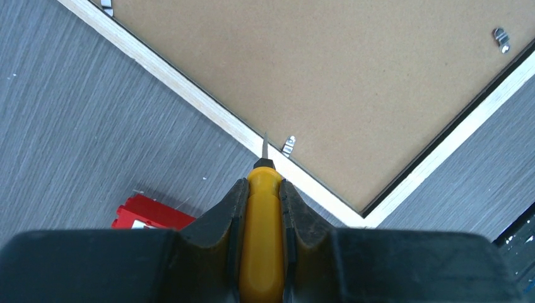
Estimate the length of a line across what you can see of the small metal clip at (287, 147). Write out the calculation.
Physical size ≈ 2.0 cm
Edge pixels: (284, 155), (293, 135)
Size in the image = sqrt((293 - 284)^2 + (155 - 135)^2) = 22 px
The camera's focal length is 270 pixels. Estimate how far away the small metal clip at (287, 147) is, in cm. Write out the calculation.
Depth = focal length * physical size / size in the image = 270 * 2.0 / 22 = 24.5 cm
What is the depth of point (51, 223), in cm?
27.6
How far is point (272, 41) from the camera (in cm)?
22.3
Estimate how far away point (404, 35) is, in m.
0.221
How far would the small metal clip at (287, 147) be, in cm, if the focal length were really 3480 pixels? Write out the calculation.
Depth = focal length * physical size / size in the image = 3480 * 2.0 / 22 = 316.4 cm
